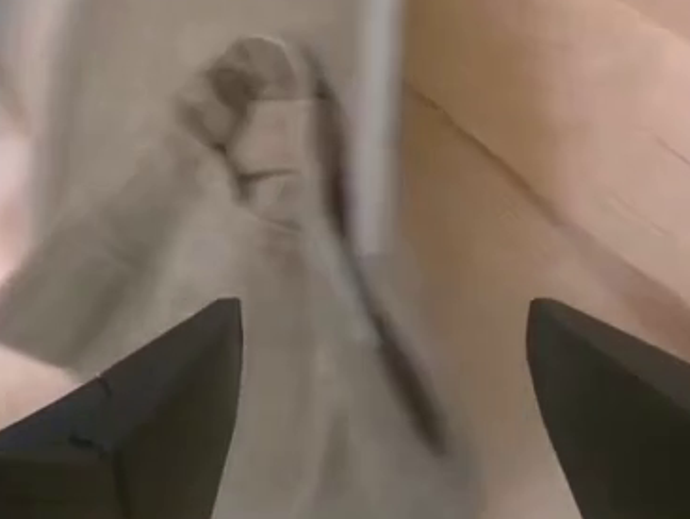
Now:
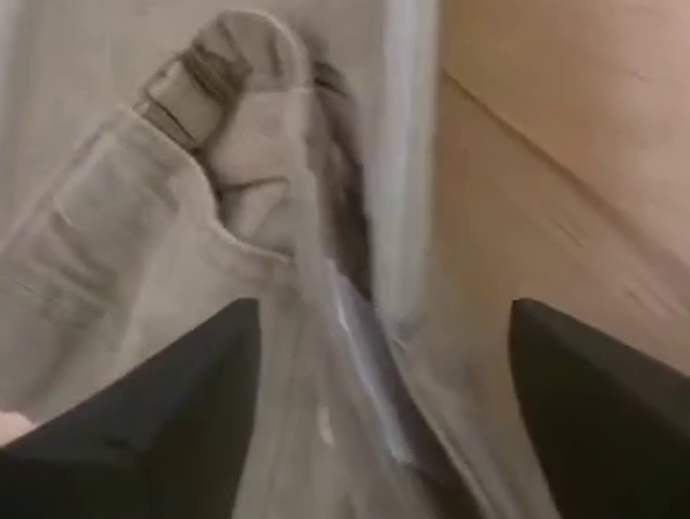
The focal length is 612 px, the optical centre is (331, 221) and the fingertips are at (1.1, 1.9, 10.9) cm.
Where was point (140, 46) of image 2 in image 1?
[171, 63]
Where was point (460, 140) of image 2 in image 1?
[426, 142]
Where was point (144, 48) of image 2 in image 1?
[174, 64]
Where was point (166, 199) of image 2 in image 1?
[193, 187]
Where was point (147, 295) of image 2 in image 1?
[174, 264]
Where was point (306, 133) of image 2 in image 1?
[309, 134]
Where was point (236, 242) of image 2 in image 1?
[251, 219]
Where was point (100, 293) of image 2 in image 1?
[134, 264]
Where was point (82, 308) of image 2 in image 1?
[118, 276]
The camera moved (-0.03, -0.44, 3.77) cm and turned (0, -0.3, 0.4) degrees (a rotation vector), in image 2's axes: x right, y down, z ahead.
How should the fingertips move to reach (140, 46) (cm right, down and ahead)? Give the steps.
Same point in image 1: (171, 63)
Lens distortion: small
Without the rotation = (171, 63) rotated by (0, 0.3, -0.4) degrees = (173, 64)
Parallax in x = 173 - 140 = 33 px
Pixels from centre = 173 - 331 = -158 px
Depth = (focal length × move right - pixels from centre × move ahead) / parallax = (612 × (-0.03) - (-158) × 3.77) / 33 = (-18.36 - (-595.66)) / 33 = 577.3 / 33 = 17.5 cm
Right of the camera = (x - centre x) × depth / focal length = (140 - 331) × 17.5 / 612 = -5.5 cm
Down from the camera = (y - centre y) × depth / focal length = (46 - 221) × 17.5 / 612 = -5.0 cm
Offset = (right, down, depth) - fingertips = (-5.5, -5.0, 17.5) - (1.1, 1.9, 10.9) = (-6.6, -6.9, 6.6) cm
Between the fingers? no
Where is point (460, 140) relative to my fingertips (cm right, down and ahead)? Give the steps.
Same point in image 1: (426, 142)
Lens distortion: small
Without the rotation = (426, 142) rotated by (0, 0.3, -0.4) degrees = (429, 141)
Parallax in x = 429 - 460 = -31 px
Pixels from centre = 429 - 331 = 98 px
Depth = (focal length × move right - pixels from centre × move ahead) / parallax = (612 × (-0.03) - 98 × 3.77) / (-31) = (-18.36 - 369.46) / (-31) = -387.82 / (-31) = 12.5 cm
Right of the camera = (x - centre x) × depth / focal length = (460 - 331) × 12.5 / 612 = 2.6 cm
Down from the camera = (y - centre y) × depth / focal length = (140 - 221) × 12.5 / 612 = -1.7 cm
Offset = (right, down, depth) - fingertips = (2.6, -1.7, 12.5) - (1.1, 1.9, 10.9) = (1.5, -3.6, 1.6) cm
Between the fingers? no
